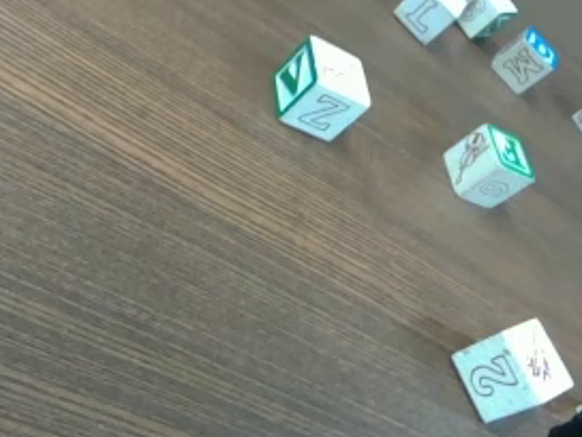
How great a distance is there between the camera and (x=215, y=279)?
243mm

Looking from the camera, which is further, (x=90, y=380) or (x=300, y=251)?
(x=300, y=251)

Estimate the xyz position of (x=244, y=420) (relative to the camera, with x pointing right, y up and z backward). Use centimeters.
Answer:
(-1.5, -6.4, -22.1)

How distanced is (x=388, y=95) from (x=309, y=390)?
0.660ft

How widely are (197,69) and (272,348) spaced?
126 millimetres

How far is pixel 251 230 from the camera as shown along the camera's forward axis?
268 millimetres

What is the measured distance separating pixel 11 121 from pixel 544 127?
40.1 cm

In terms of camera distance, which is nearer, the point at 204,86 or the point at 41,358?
the point at 41,358

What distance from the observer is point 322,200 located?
0.305 meters

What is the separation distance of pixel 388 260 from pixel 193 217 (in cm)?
10.1

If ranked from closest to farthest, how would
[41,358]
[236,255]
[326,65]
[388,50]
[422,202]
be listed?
1. [41,358]
2. [236,255]
3. [326,65]
4. [422,202]
5. [388,50]

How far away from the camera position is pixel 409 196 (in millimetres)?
352

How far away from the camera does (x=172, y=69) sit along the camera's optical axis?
11.26 inches

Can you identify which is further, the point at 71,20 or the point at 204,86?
the point at 204,86

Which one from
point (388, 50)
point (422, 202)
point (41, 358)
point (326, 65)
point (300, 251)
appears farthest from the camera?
point (388, 50)

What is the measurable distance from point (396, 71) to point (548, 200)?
5.13 inches

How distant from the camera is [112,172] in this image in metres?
0.238

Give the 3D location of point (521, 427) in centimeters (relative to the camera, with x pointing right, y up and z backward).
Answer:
(9.9, -9.0, -31.2)

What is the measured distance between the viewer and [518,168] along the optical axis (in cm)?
37.3

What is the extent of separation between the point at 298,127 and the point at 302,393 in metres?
0.127

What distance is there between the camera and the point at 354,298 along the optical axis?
28.5 centimetres

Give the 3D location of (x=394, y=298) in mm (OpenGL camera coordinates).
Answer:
(43, -34, -302)

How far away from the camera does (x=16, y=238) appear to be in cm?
20.1
